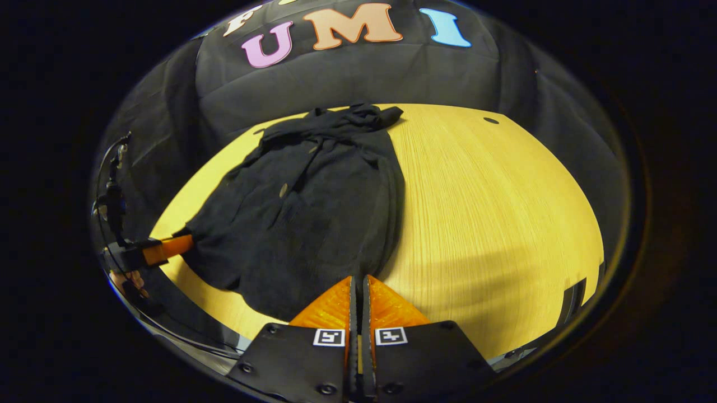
Query: Give the depth of the surface at (273, 227) relative to the camera. Tell me briefly.
Result: Somewhere near 20.3 centimeters.
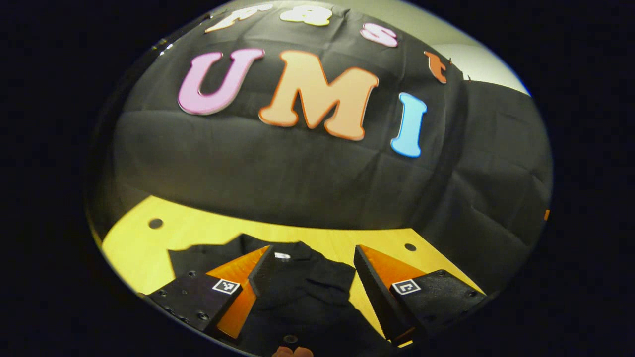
Query: Give the depth of the surface at (407, 165) relative to the camera. Tell me briefly.
Result: Somewhere near 56.8 centimeters.
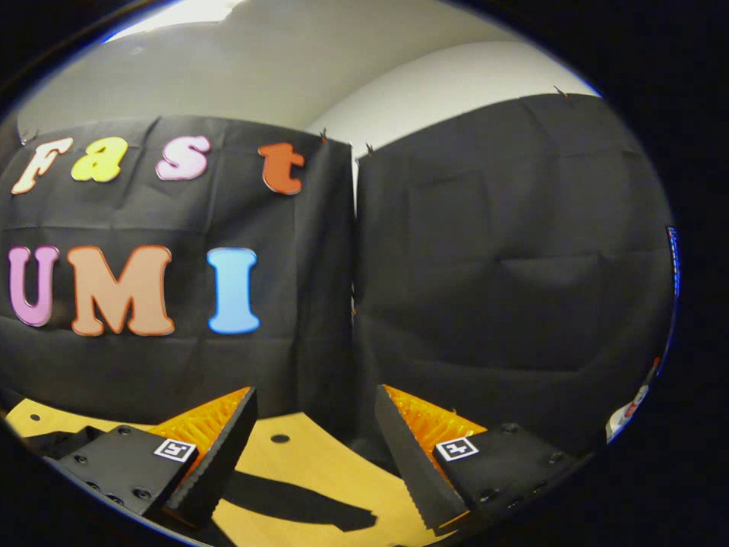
Query: Give the depth of the surface at (488, 339) relative to the camera. Tell me briefly.
Result: Somewhere near 67.7 centimeters.
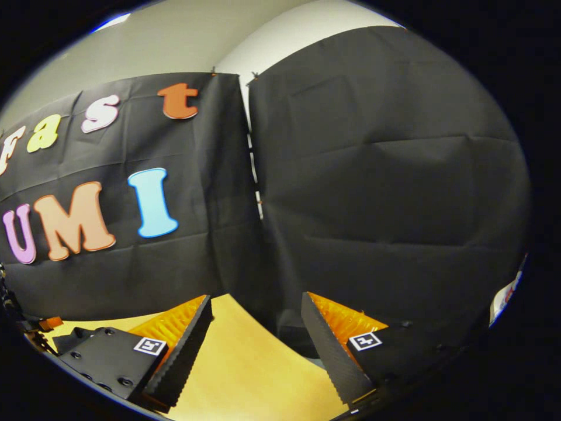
Query: Give the depth of the surface at (280, 221) relative to the camera. Tell me briefly.
Result: Somewhere near 91.9 centimeters.
